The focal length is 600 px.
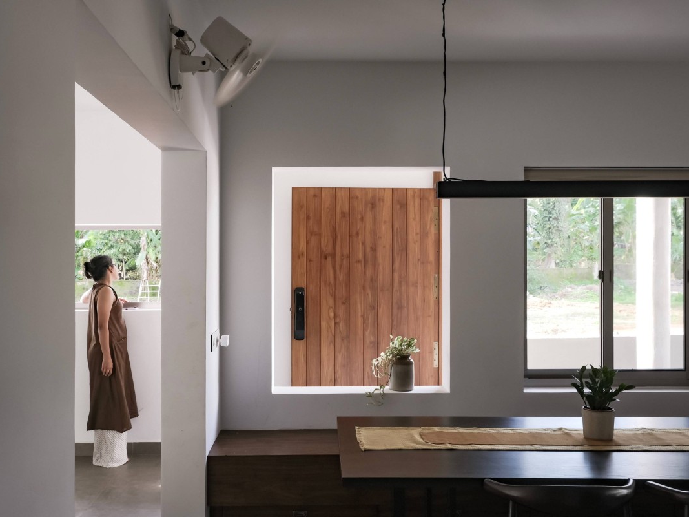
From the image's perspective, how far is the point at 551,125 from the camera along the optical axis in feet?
12.0

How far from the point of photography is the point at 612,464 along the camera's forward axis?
2.22 metres

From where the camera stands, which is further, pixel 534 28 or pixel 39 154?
pixel 534 28

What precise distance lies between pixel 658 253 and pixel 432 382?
167 cm

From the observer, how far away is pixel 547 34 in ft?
10.6

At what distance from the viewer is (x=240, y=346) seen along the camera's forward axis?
11.9 ft

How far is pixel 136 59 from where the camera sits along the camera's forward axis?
1.83m

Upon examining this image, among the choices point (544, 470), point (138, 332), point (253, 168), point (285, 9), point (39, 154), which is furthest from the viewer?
point (138, 332)

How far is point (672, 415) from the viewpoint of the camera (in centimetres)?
367

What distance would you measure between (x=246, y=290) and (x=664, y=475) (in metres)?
2.36

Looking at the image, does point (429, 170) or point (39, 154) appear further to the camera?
point (429, 170)

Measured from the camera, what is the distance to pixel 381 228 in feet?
13.7

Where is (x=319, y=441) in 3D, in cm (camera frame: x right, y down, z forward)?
(-14, 104, 340)

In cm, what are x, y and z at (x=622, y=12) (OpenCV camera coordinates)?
(137, -121, 296)

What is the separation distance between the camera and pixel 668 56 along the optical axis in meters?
3.59

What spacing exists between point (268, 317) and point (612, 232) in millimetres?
2242

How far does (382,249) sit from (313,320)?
2.26 ft

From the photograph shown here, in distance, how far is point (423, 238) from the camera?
4.16 meters

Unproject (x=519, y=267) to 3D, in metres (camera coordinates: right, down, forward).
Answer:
(1.06, 0.06, 3.66)

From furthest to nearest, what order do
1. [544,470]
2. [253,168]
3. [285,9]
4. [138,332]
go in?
[138,332] → [253,168] → [285,9] → [544,470]

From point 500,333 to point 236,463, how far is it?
1.71 meters

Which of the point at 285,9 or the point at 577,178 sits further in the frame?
the point at 577,178

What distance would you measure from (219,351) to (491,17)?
93.6 inches
